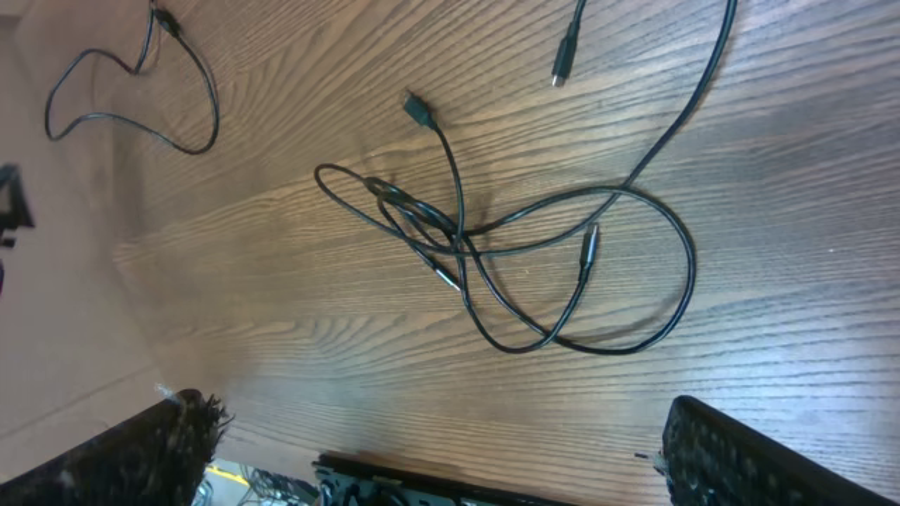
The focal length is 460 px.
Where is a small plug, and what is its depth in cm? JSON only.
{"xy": [416, 110], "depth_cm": 37.2}
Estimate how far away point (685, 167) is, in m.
0.293
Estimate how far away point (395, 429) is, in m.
0.535
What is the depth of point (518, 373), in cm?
41.6
